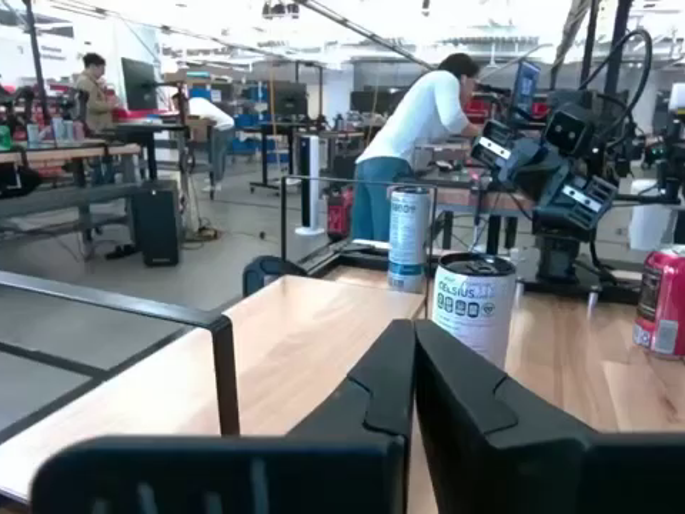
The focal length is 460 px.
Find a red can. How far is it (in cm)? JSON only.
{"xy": [678, 264], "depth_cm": 49.8}
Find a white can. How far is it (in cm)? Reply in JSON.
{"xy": [408, 220], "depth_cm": 67.4}
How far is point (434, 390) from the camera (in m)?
0.082
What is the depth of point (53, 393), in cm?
187.3
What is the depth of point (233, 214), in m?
4.734
